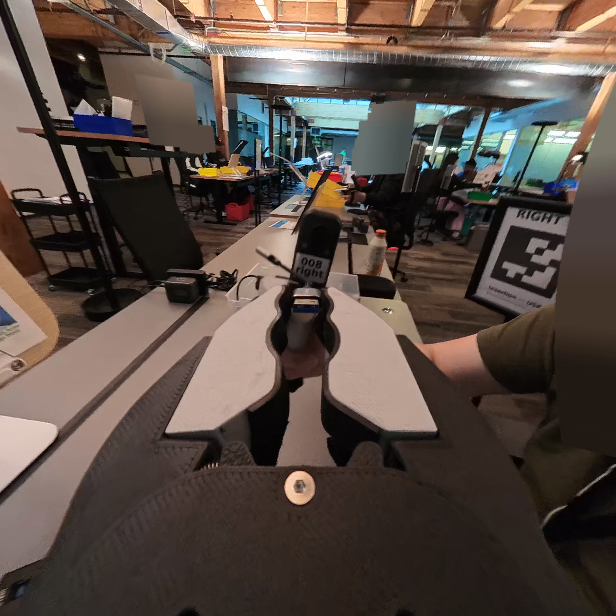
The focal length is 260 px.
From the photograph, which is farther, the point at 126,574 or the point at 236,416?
the point at 236,416

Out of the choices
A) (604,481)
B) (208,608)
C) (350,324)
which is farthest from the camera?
(604,481)

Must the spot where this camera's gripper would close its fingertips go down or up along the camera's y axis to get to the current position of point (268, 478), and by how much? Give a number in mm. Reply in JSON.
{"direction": "down", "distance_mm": 43}

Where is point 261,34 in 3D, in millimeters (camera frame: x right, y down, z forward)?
(-835, -4898, 4623)

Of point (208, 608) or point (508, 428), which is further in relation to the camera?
point (508, 428)

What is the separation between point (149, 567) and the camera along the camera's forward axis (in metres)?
0.041

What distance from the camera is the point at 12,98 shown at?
11.456 feet

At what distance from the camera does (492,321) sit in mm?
2159

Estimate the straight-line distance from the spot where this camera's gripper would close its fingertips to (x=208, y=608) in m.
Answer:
0.120

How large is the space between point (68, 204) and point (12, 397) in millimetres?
1990

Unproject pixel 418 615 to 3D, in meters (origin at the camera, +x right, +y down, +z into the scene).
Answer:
(0.016, 0.044, 0.037)

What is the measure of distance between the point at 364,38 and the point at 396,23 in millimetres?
596

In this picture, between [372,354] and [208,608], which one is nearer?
[208,608]

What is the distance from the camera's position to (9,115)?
3473 millimetres

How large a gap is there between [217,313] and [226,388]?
643 millimetres

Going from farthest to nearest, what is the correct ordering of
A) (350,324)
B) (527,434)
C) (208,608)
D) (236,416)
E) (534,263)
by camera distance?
(534,263) → (527,434) → (350,324) → (236,416) → (208,608)

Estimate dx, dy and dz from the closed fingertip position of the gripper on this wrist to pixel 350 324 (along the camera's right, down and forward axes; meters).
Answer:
(0.017, 0.016, -0.045)

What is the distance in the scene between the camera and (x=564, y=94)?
4.641 metres

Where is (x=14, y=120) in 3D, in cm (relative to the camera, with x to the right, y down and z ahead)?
(-400.4, -255.2, 352.3)

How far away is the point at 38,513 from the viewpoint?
28.9 cm

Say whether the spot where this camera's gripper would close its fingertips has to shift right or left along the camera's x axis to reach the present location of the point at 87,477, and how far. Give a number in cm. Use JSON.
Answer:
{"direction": "left", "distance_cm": 4.7}

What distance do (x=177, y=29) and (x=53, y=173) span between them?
3.055 m

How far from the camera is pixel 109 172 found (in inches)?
101.31

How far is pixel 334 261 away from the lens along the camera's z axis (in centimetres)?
118.5

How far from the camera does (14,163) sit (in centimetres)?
356.2

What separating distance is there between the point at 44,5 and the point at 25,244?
5.230m

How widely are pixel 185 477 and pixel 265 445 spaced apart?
363 mm
